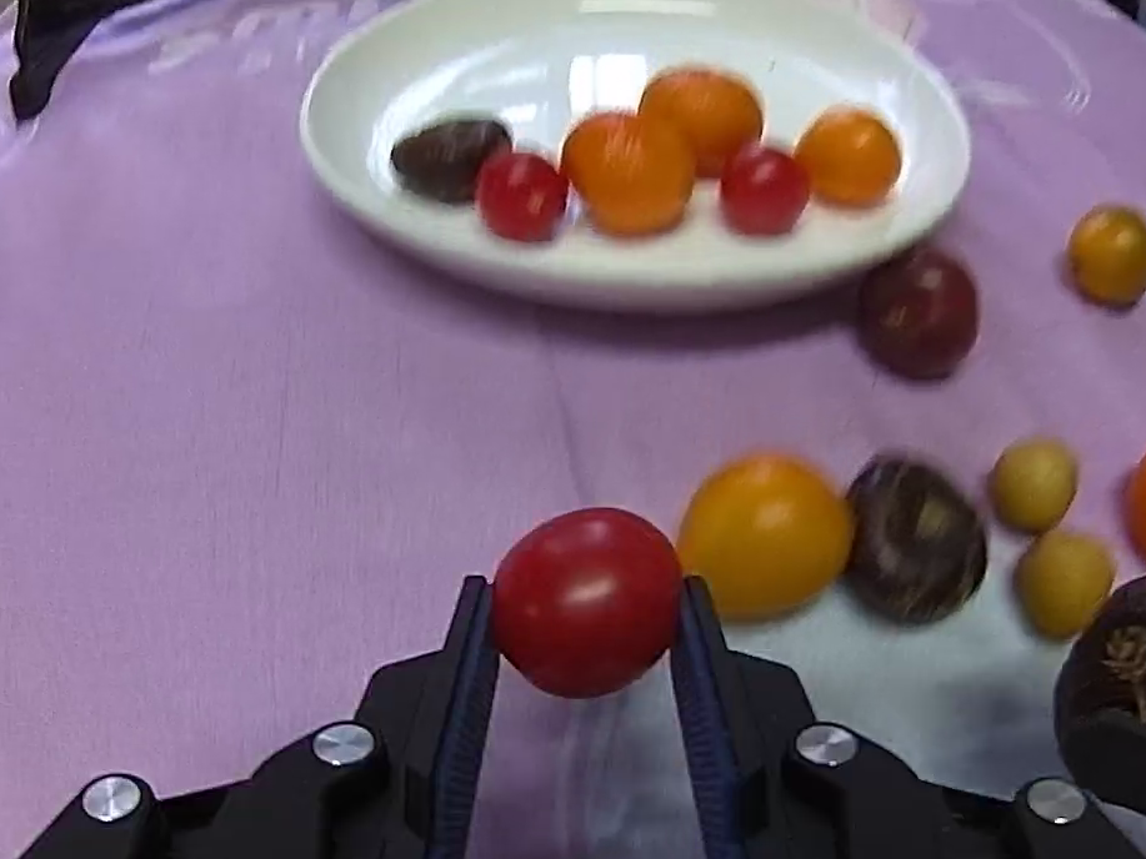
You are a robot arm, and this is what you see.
the dark red fruit at (589,591) measured width - 2.7cm
which nearer the dark brown fruit at (921,539) or the purple cloth - The dark brown fruit
closest between the dark red fruit at (589,591) and the white plate - The dark red fruit
true distance the dark red fruit at (589,591) to the white plate at (540,49) - 30.0cm
